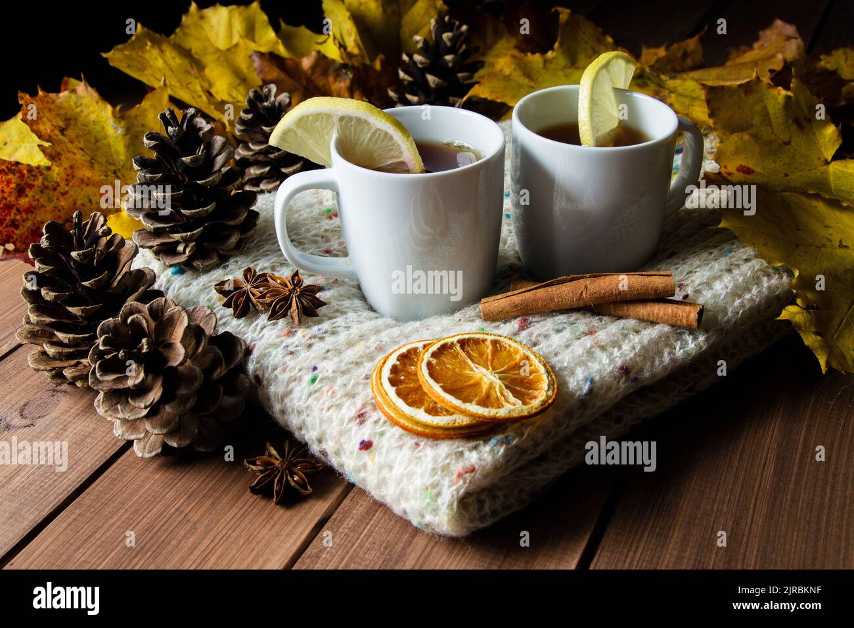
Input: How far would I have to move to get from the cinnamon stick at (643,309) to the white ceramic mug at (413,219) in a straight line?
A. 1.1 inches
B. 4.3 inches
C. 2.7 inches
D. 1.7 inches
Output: B
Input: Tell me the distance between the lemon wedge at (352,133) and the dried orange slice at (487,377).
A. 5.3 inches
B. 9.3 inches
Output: A
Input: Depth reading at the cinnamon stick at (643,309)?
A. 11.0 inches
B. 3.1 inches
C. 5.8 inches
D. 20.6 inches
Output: D
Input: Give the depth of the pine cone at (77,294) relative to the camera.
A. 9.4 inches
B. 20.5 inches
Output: B
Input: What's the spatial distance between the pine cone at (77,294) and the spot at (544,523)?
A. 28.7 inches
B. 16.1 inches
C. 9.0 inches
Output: C
